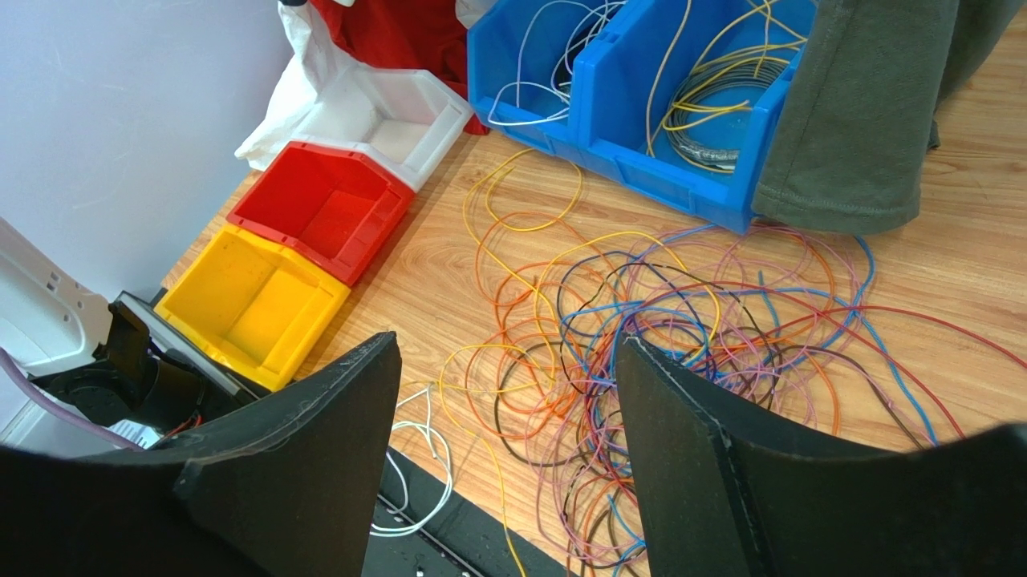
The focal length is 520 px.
how far is it the white bin @ (390, 114) to the dark green garment @ (896, 50)
Use a full sentence. -> Taking depth into account, the white bin @ (390, 114) and the dark green garment @ (896, 50) are 22.0 in apart.
Teleop here, how wide is the yellow bin @ (251, 305) so I can set the jaws? Use a full sentence. -> To fit around the yellow bin @ (251, 305), the fingers should spread 4.8 in.
So how far away from us is the dark green garment @ (896, 50) in this picture? Use a full sentence. -> The range from the camera to the dark green garment @ (896, 50) is 9.2 in.
Estimate the camera's range to the white bin @ (390, 114). Use a full sentence. -> From the lens, the white bin @ (390, 114) is about 26.4 in away.
